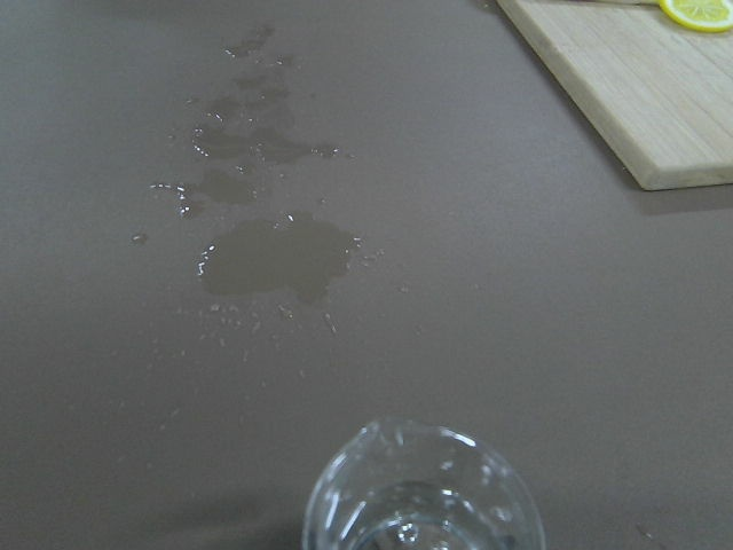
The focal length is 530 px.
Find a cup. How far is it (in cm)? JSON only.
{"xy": [410, 486], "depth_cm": 16.6}
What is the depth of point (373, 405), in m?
0.214
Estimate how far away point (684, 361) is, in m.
0.231
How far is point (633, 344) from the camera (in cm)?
23.7
